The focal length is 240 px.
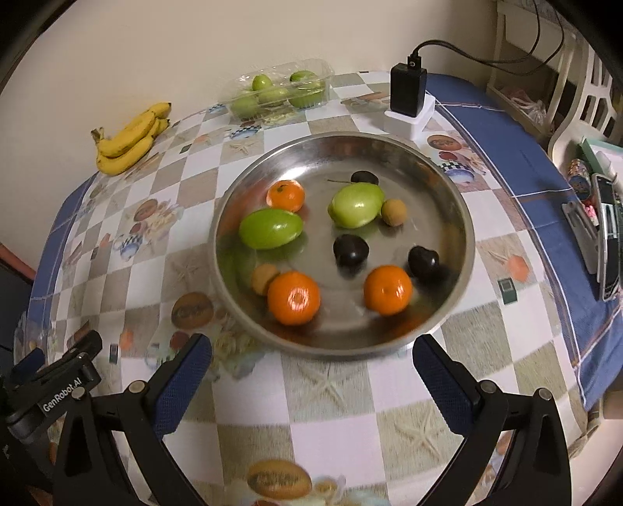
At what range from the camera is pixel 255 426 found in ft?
0.523

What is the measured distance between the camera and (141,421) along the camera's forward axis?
0.045m

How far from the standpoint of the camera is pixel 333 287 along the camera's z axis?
0.658 ft

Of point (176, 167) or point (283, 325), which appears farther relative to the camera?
point (176, 167)

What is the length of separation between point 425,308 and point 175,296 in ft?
0.782

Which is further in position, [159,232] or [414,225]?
[159,232]

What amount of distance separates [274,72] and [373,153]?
30.3 cm

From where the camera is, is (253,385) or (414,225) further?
(414,225)

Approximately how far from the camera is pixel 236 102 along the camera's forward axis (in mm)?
309

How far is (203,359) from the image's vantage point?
9.3 cm

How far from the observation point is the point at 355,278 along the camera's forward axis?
20.1 centimetres

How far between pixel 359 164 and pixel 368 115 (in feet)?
0.432

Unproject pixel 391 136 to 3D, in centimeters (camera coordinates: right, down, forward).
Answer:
(11.0, -17.8, 27.6)

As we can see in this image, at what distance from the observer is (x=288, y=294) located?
0.560 feet

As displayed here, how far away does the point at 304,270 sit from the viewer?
211 mm

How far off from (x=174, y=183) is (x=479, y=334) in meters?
0.422

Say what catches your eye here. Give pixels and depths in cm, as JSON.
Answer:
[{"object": "tablecloth", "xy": [312, 412], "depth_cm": 16.0}]

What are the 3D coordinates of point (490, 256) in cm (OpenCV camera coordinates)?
(17.7, -1.1, 18.6)
